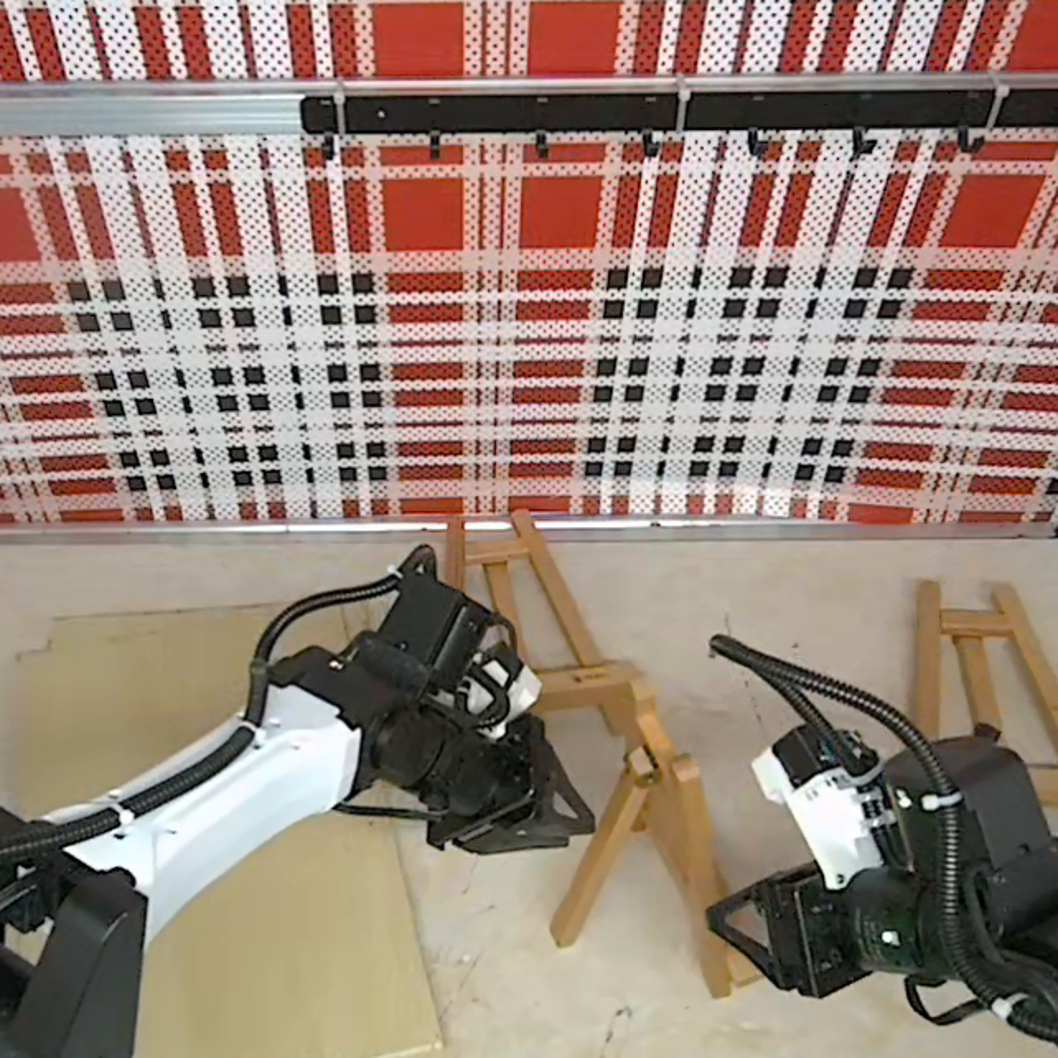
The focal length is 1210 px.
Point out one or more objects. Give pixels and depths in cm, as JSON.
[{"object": "black hook rail", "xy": [432, 111], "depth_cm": 89.8}]
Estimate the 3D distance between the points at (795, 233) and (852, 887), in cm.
60.5
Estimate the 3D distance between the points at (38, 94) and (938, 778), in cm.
80.4
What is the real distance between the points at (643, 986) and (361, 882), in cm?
23.3
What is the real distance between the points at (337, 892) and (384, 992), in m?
0.090
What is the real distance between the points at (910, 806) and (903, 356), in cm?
66.1
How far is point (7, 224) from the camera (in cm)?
100.6
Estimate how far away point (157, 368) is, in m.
1.132
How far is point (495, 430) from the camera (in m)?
1.210
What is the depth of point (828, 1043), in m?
0.903
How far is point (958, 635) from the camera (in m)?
1.132
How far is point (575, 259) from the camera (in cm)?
104.8
